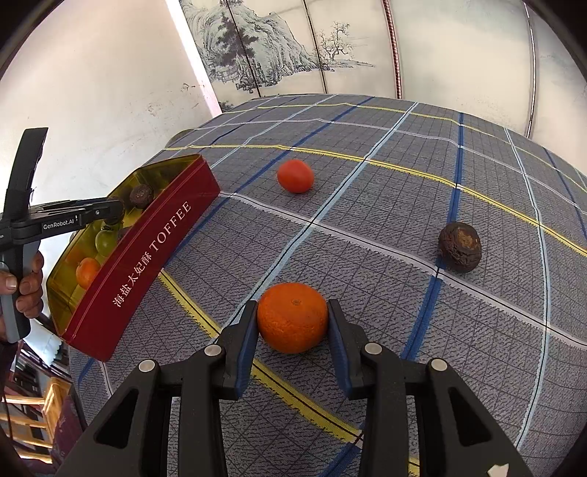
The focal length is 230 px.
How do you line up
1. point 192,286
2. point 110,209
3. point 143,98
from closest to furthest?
point 192,286 → point 110,209 → point 143,98

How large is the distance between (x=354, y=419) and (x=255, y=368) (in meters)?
0.06

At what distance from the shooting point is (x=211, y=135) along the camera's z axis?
43.9 cm

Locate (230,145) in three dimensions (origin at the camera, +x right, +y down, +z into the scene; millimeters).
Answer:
(-105, -181, 353)

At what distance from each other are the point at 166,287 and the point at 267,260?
94 millimetres

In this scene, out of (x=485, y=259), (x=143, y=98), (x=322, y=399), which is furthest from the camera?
(x=143, y=98)

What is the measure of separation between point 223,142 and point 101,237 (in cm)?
27.1

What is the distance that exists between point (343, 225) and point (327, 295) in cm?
6.1

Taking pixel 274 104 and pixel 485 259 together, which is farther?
pixel 274 104

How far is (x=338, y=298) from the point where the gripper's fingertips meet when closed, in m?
0.03

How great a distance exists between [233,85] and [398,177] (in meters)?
1.60

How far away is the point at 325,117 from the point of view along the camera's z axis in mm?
344

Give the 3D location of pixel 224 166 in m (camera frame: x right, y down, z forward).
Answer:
(-0.096, -0.119, 0.299)

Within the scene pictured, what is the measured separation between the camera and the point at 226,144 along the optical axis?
0.36 meters

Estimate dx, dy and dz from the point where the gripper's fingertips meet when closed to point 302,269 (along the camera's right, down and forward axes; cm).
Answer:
(0.6, -2.2, 2.4)

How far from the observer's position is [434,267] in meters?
0.13

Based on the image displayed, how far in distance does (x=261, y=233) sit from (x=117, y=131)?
66.41 inches

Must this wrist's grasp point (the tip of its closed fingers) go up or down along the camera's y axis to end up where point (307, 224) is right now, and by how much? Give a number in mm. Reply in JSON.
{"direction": "up", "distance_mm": 57}

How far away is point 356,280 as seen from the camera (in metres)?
0.14

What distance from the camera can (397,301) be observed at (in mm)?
121

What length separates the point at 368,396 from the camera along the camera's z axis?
6.4 cm

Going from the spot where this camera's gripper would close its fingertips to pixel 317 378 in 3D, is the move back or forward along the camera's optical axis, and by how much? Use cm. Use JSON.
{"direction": "back", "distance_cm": 2.6}

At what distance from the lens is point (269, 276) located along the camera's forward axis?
0.16m

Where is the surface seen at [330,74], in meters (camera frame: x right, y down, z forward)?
(0.187, -0.837, 0.832)

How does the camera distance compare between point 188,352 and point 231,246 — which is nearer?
point 188,352

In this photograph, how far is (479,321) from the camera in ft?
0.31

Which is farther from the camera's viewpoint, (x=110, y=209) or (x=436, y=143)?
(x=436, y=143)
